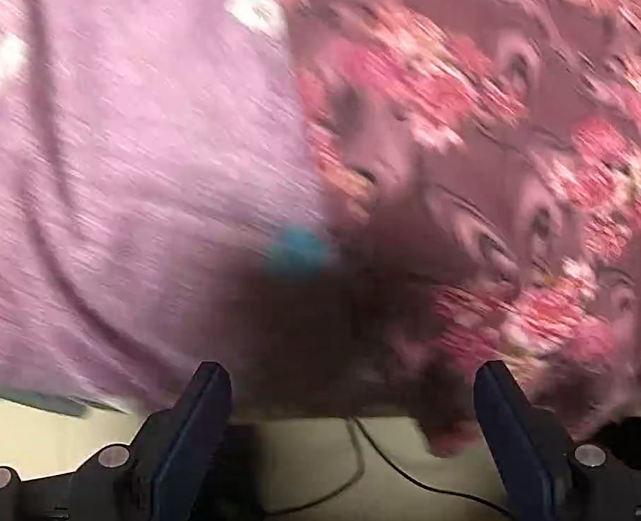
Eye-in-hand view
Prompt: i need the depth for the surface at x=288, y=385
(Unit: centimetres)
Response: Around 14 cm.

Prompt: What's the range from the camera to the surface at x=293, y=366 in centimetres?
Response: Around 14 cm.

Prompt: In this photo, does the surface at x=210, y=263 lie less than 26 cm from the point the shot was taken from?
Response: Yes.

